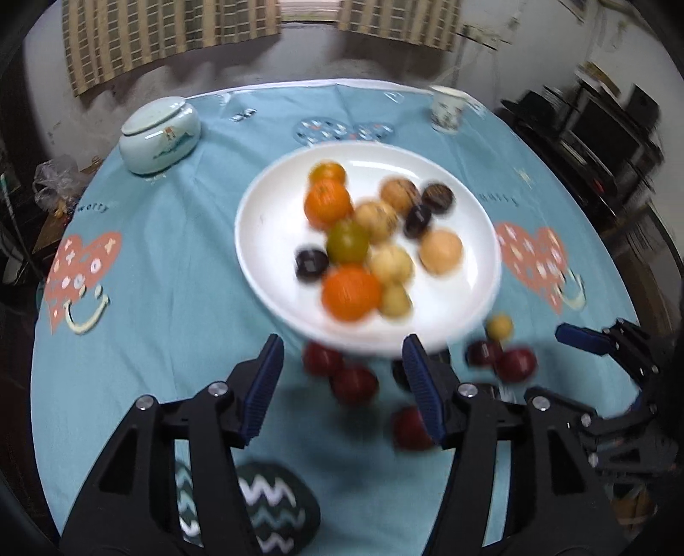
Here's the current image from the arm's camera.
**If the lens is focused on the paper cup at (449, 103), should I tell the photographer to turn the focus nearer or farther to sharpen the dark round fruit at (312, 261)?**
Nearer

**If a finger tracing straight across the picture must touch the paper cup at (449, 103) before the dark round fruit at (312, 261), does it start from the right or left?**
Right

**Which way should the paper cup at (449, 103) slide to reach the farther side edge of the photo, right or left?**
Left

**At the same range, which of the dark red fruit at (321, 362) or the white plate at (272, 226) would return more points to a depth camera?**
The white plate

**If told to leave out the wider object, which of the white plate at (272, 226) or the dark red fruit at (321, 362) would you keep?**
The dark red fruit

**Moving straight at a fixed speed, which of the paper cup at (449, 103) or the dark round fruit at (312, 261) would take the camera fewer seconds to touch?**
The dark round fruit

